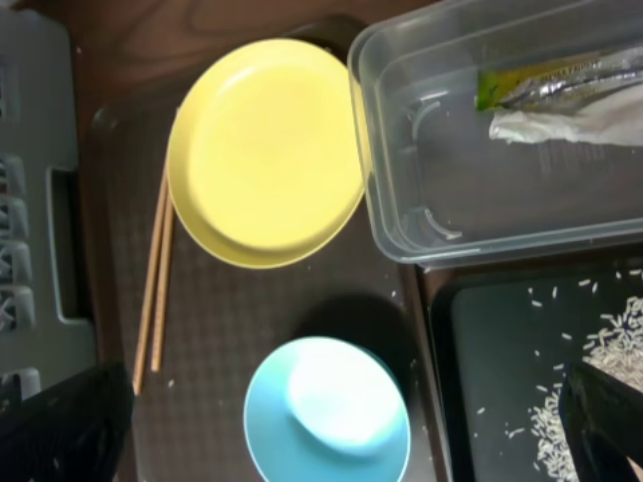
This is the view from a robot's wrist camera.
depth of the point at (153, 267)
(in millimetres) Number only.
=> 406
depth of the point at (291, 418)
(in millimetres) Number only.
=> 343
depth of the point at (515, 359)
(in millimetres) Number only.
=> 292
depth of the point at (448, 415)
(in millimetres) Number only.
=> 305
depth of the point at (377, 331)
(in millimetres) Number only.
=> 330
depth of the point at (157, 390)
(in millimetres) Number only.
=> 401
